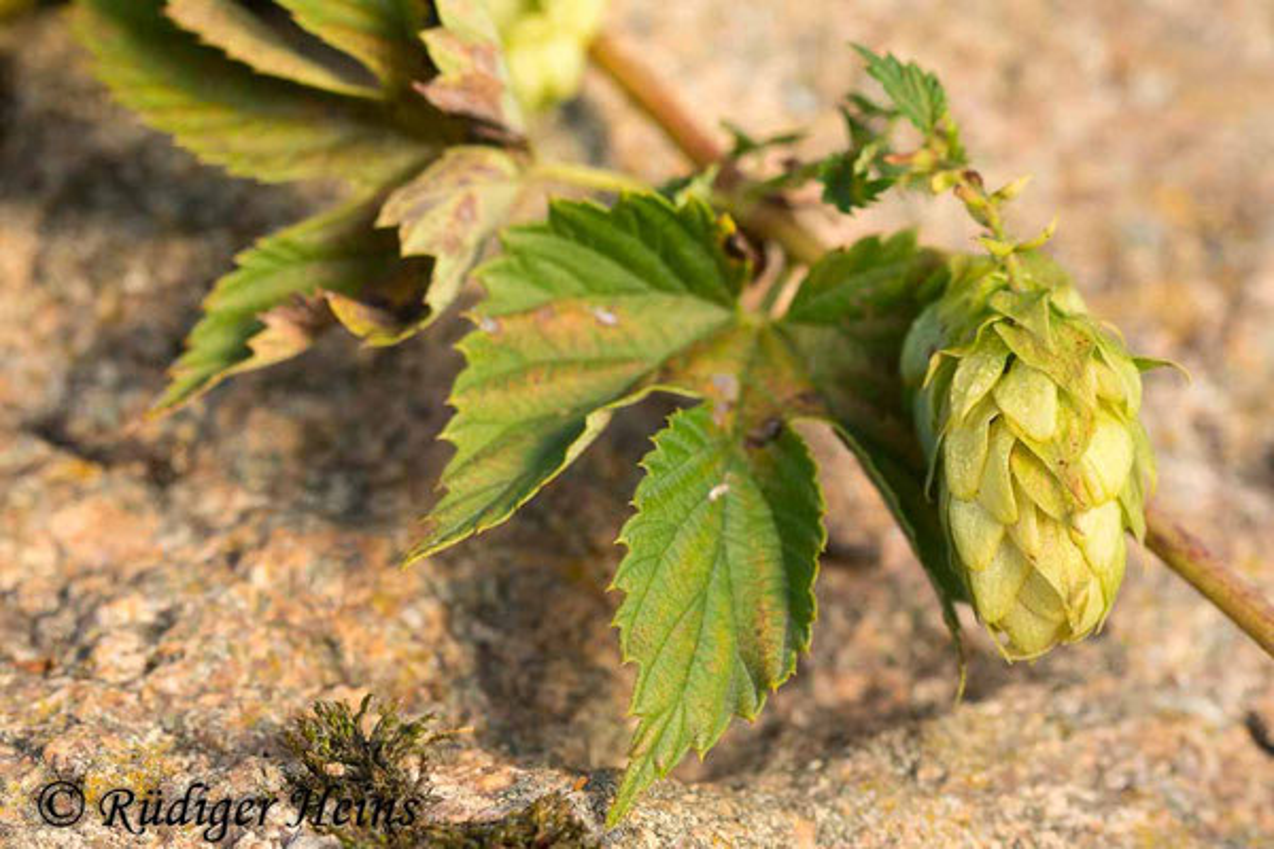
From the image, the width of the green hop cone at (1030, 448) is estimated at 2.0 centimeters.
Judging from the image, the green hop cone at (1030, 448) is about 3.7 centimeters long.
The z-distance from the camera to the green hop cone at (1030, 448) is 18.5 centimeters.
